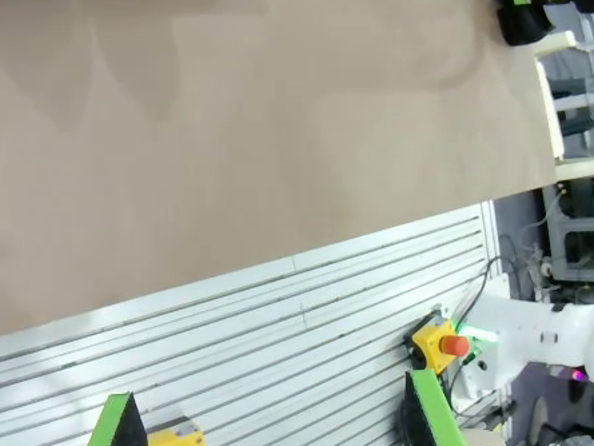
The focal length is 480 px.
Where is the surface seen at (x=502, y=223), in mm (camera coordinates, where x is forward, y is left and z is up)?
(2317, -1046, 9)

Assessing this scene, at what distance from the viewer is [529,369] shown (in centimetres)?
244.6

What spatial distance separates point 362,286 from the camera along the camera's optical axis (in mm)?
785

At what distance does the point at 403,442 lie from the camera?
0.836 meters

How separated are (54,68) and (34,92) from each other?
3.1 centimetres

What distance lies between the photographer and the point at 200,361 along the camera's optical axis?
2.056 feet

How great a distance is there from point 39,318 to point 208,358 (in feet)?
0.935

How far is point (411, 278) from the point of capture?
85.2 centimetres

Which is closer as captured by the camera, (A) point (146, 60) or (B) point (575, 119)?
(A) point (146, 60)

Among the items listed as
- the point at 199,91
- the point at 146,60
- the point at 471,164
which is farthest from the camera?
the point at 471,164

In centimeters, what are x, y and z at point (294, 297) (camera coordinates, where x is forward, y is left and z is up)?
(71.3, 0.3, -11.0)

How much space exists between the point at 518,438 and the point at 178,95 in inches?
108.34

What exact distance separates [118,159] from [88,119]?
0.161 feet

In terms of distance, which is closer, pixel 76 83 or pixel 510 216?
pixel 76 83

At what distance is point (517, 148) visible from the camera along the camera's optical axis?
836mm

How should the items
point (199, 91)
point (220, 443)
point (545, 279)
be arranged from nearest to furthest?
point (199, 91) < point (220, 443) < point (545, 279)

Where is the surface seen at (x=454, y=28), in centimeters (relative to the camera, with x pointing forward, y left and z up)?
(74.8, -26.8, 33.0)

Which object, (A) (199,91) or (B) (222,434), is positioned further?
(B) (222,434)

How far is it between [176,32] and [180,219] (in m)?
0.200

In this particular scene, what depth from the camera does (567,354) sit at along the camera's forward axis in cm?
73.1

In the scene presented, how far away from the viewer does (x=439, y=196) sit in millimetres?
698

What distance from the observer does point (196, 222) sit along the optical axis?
1.595ft

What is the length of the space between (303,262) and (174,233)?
287 mm
